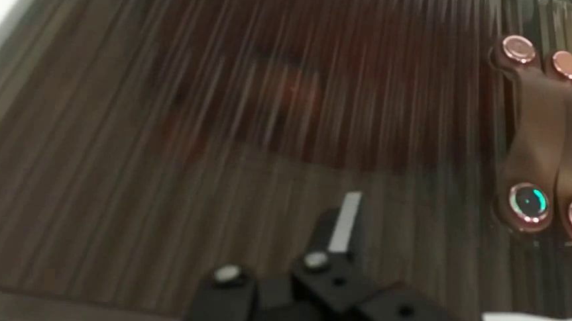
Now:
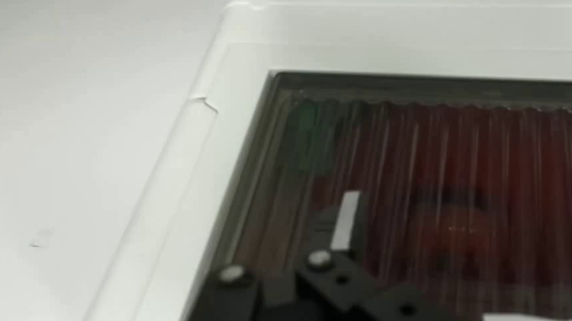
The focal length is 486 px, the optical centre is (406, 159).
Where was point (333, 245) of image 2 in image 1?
on the gripper
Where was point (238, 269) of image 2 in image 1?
on the gripper
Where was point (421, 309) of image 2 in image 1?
on the gripper
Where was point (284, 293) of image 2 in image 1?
on the gripper
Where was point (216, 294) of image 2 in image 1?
on the gripper
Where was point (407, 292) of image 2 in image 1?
on the gripper
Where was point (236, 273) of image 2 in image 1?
on the gripper
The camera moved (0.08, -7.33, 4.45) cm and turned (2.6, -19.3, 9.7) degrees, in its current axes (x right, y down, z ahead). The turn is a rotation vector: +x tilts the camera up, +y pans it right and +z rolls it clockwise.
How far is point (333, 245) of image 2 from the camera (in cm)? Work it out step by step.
In image 1: it moves with the camera, so can't triangulate
Depth by eye ~ 12.6 cm
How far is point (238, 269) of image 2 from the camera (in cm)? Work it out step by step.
In image 1: it moves with the camera, so can't triangulate
Depth by eye ~ 10.8 cm
